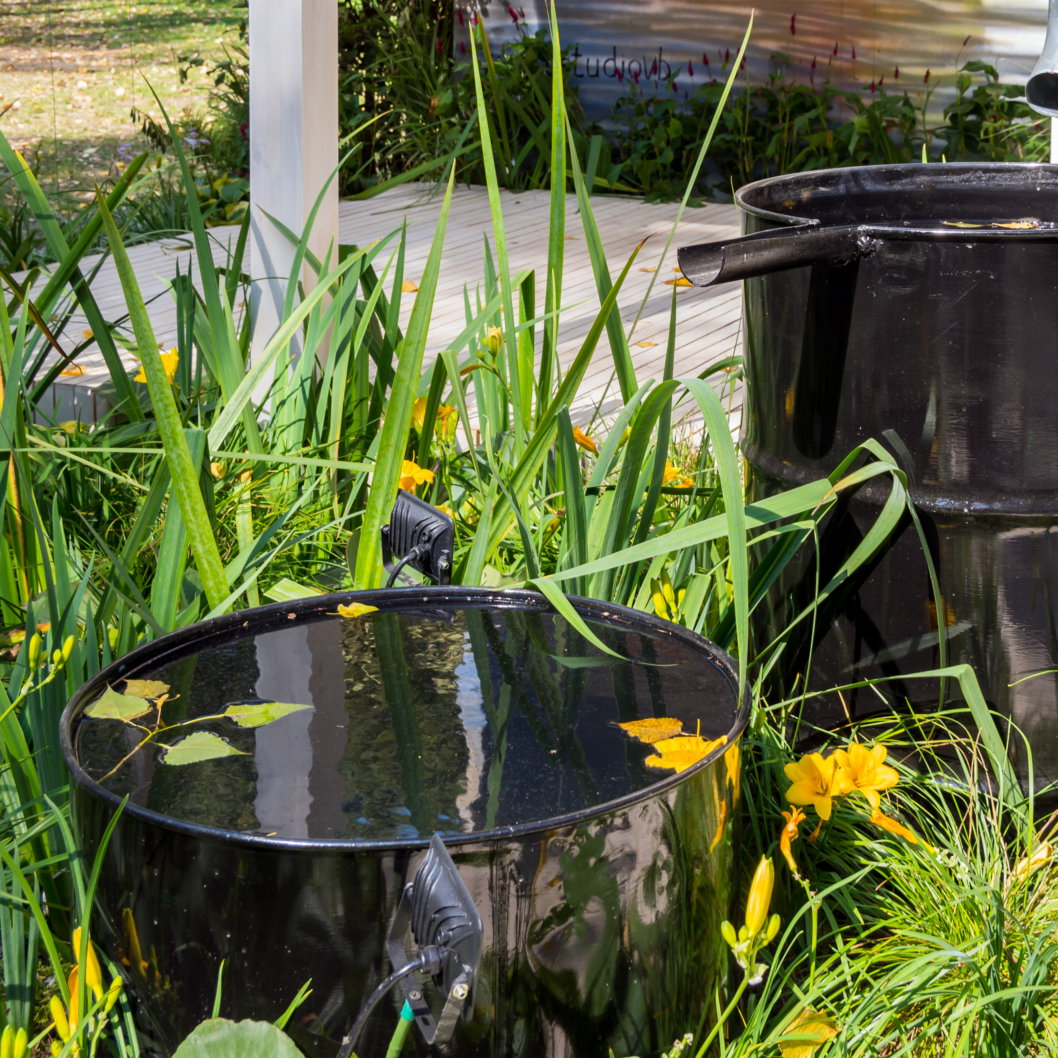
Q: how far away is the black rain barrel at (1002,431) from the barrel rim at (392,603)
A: Around 0.65m, point to point.
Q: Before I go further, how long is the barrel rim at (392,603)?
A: It's about 0.65m long.
